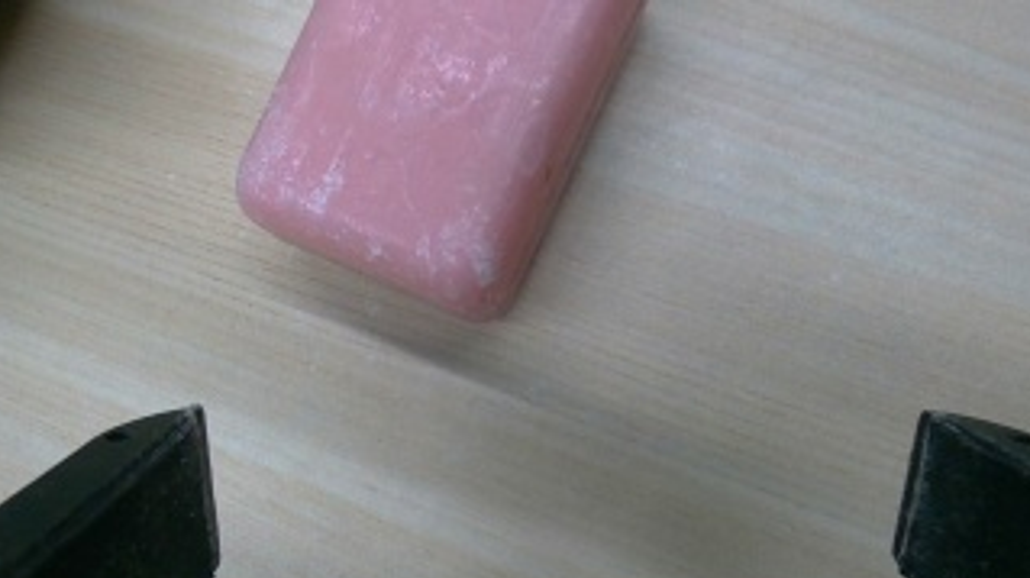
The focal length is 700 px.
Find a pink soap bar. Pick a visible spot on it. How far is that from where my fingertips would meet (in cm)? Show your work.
Where the fingertips would meet: pixel (548, 427), depth ≈ 11.2 cm
Pink soap bar: pixel (440, 98), depth ≈ 11.9 cm
Forward = object depth - fingertip depth = 11.9 - 11.2 = 0.7 cm
Right of the fingertips ≈ -1.8 cm
Down from the fingertips ≈ -5.6 cm
Distance = √(forward² + right² + down²) = √(0.7² + (-1.8)² + (-5.6)²) = 5.9 cm
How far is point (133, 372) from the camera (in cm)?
15.9
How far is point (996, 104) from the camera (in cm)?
13.3
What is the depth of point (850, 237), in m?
0.136
